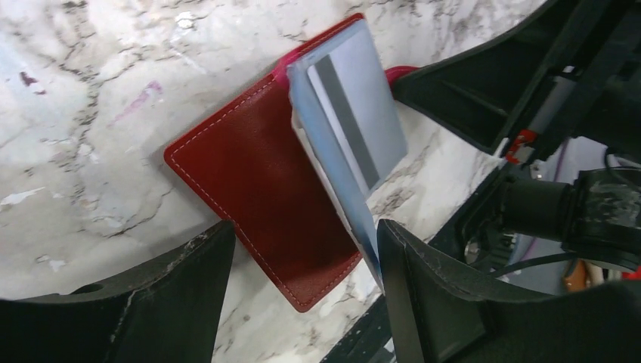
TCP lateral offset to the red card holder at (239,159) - 3.2 cm to the left
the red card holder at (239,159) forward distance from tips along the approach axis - 2.7 cm
